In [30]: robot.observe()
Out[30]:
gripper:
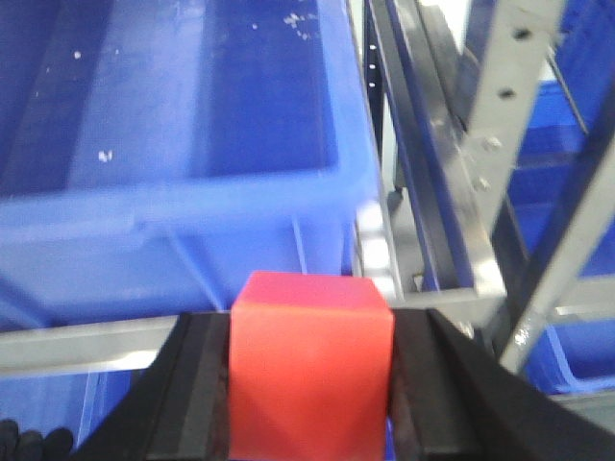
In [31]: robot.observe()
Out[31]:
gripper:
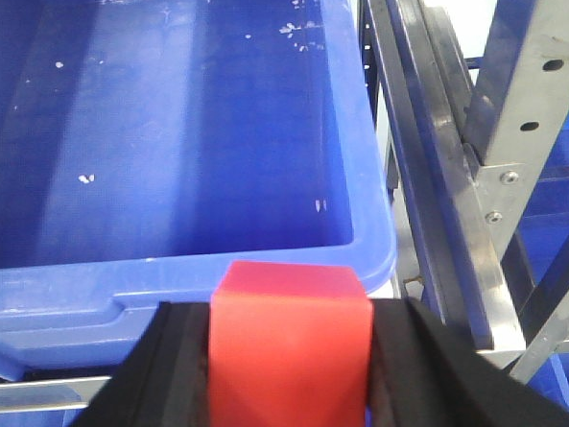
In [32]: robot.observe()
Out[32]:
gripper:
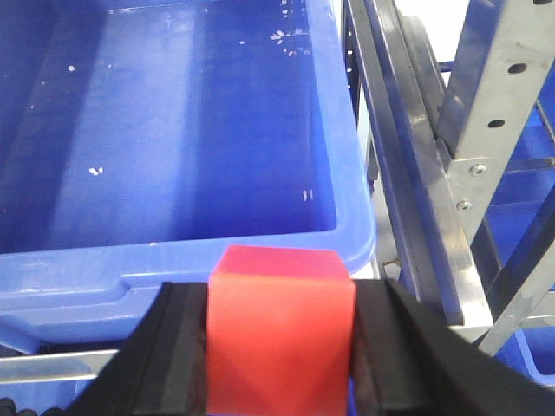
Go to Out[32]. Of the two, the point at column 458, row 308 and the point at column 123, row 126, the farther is the point at column 123, row 126.
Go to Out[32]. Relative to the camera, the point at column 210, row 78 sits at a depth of 0.499 metres.
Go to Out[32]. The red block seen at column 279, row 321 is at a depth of 0.094 metres.
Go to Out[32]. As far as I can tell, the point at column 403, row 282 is 0.417 metres from the camera.
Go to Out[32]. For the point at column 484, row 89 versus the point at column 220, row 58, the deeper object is the point at column 220, row 58.
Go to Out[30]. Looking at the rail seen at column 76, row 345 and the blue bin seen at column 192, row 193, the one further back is the rail.
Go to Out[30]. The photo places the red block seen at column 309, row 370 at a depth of 0.096 metres.
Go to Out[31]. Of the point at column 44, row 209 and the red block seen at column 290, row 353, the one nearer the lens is the red block seen at column 290, row 353.
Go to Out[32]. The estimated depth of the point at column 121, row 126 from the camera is 0.466 metres.
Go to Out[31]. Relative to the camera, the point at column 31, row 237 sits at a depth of 0.408 metres.
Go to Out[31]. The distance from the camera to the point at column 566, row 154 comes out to 1.074 metres.
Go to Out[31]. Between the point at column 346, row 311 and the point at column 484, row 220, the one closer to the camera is the point at column 346, row 311.
